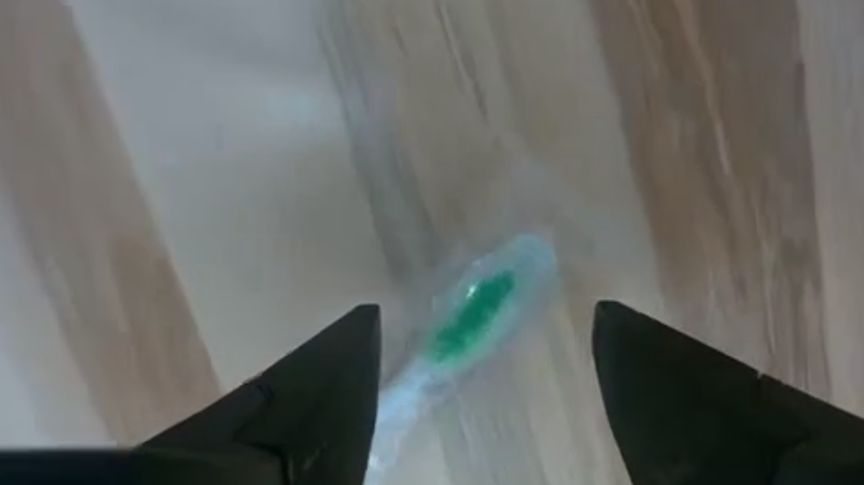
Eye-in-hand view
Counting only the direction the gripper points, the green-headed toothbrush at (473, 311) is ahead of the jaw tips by 0.013 m.
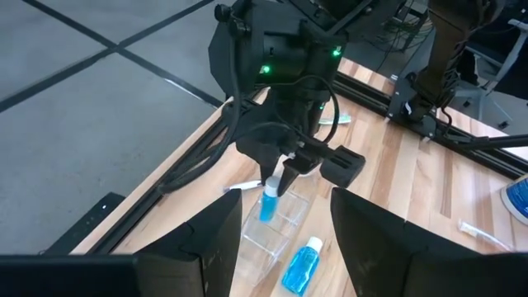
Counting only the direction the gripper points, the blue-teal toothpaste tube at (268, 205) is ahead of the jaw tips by 0.238 m.
